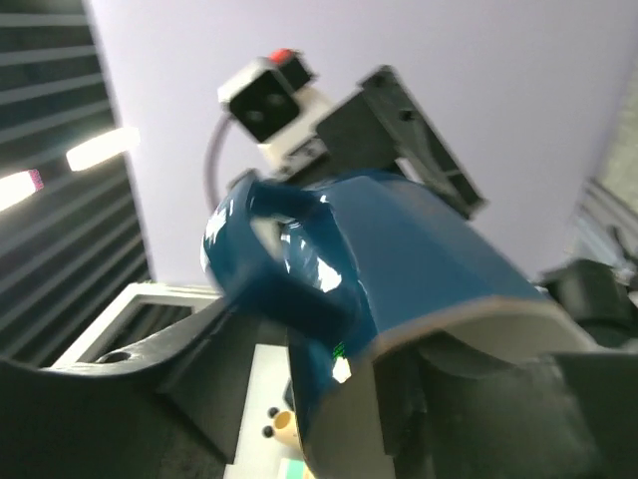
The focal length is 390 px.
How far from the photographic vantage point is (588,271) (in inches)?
17.02

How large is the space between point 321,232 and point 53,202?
2.445m

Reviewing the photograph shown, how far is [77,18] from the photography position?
2224 millimetres

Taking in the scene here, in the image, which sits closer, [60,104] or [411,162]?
[411,162]

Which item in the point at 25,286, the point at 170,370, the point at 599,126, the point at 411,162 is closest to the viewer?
the point at 170,370

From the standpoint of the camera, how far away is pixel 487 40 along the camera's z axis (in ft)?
1.898

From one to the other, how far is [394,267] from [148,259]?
10.336 ft

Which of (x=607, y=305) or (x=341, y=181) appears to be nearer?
(x=341, y=181)

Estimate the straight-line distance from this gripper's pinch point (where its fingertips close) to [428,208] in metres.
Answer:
0.051

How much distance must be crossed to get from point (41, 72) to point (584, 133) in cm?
243.9

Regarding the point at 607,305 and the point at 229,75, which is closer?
the point at 607,305

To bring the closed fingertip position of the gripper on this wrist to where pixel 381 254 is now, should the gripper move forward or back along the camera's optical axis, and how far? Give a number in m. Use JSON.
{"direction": "back", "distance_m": 0.036}

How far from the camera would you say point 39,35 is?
197.8 cm

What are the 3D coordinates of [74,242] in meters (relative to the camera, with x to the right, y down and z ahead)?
(-1.450, 0.031, 2.224)

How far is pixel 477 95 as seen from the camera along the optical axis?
2.026 ft

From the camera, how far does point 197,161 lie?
75.2 cm

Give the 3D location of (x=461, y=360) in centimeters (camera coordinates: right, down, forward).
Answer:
(2.5, 2.3, 7.2)

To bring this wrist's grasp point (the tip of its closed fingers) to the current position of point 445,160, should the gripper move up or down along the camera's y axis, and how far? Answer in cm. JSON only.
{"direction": "up", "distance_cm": 6.3}

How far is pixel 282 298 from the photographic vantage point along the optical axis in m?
0.098

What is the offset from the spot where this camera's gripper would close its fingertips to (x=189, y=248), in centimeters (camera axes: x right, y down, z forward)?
(-29.6, 0.7, 70.9)

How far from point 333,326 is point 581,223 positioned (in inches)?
28.58

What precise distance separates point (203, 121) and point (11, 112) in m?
1.756

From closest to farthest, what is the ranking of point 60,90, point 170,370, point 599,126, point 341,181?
point 170,370 → point 341,181 → point 599,126 → point 60,90

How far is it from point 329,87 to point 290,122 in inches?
16.30

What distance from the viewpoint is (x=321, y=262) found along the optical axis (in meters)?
0.121

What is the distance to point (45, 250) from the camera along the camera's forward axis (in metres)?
2.035

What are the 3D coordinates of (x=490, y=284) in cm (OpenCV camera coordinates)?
(4.3, 1.3, 10.3)
